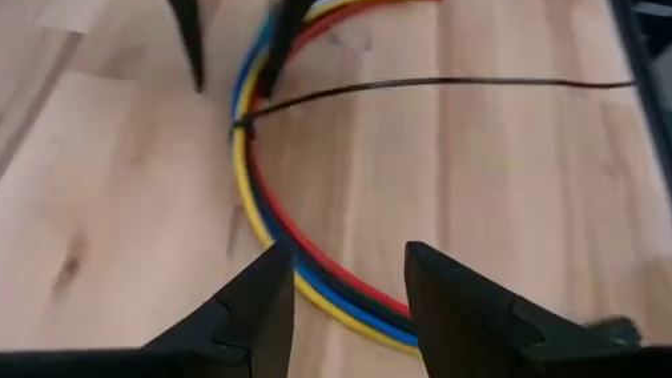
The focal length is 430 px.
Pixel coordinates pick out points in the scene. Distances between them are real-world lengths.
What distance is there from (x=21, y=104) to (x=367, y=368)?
0.755ft

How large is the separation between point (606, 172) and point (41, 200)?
1.020 ft

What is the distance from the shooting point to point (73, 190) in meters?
0.213

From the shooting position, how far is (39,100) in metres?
0.232

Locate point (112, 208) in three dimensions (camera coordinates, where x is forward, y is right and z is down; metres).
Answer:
(0.213, -0.114, 0.010)

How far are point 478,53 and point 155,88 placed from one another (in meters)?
0.211

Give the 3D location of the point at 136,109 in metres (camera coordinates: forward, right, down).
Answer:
(0.244, -0.116, -0.046)

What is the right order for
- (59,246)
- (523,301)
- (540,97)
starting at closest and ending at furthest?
(523,301) → (59,246) → (540,97)

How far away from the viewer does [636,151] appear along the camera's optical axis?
272mm

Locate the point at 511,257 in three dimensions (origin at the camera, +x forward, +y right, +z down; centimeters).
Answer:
(22.7, 9.0, 3.5)

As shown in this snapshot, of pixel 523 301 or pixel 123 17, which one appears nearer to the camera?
pixel 523 301

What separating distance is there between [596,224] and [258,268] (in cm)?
22.4

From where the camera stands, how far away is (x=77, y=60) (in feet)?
0.817

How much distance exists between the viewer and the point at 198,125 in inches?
9.68

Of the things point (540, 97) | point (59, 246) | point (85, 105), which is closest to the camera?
point (59, 246)

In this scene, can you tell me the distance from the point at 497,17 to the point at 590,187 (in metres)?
0.139

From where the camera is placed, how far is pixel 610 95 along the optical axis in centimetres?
29.2

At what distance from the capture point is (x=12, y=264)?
0.189 meters

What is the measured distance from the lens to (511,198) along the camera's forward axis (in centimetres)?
24.3

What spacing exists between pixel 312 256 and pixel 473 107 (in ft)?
0.465

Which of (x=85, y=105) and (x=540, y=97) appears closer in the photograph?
(x=85, y=105)

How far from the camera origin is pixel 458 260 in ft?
0.728
